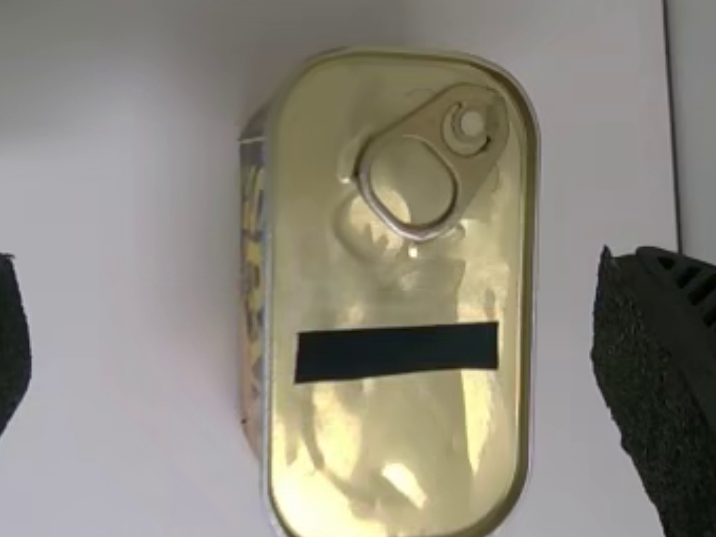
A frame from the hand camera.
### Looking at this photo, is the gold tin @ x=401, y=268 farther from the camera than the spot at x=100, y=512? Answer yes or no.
No.

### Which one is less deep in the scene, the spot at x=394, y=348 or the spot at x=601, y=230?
spot at x=394, y=348

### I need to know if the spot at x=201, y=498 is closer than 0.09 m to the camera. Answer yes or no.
No.

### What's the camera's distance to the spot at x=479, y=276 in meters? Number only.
0.153

